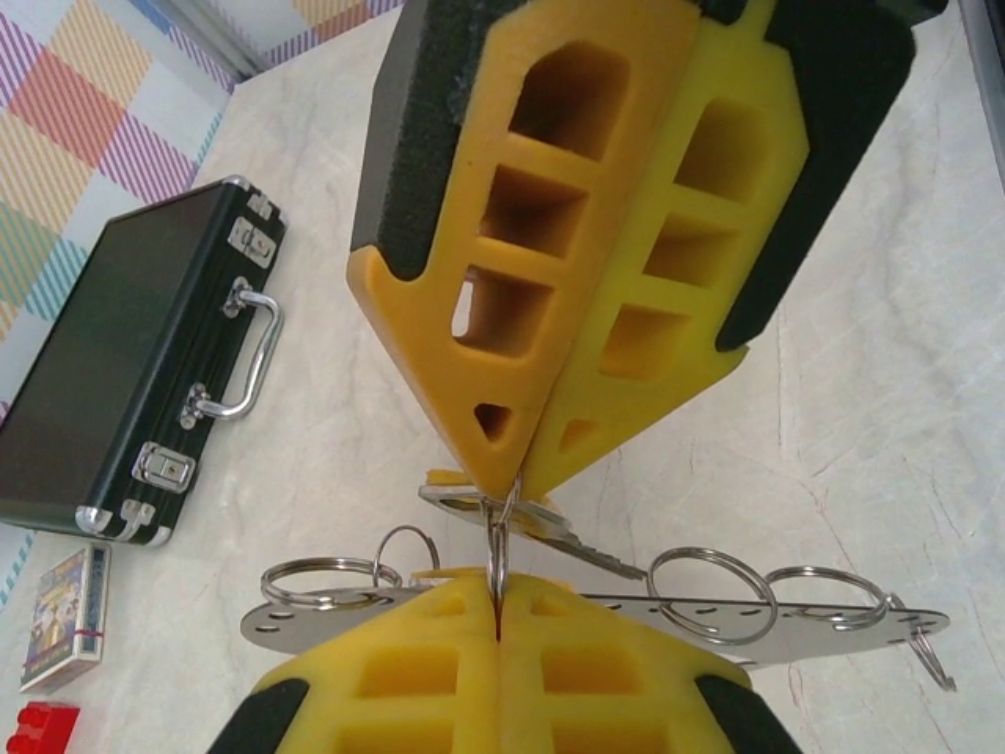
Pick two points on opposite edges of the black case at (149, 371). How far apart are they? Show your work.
Physical span ≈ 29.7 cm
Opposite edges: (66, 532), (248, 182)
Apparent span = √((248 - 66)² + (532 - 182)²) = 394 px
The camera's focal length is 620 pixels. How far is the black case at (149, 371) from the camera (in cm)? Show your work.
Distance from the camera = focal length × physical span / apparent span = 620 × 29.7 / 394 = 46.7 cm
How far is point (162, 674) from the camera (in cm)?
39.3
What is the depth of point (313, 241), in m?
0.52
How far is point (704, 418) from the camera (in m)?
0.29
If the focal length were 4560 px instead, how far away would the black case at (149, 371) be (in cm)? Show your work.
Distance from the camera = focal length × physical span / apparent span = 4560 × 29.7 / 394 = 343.7 cm
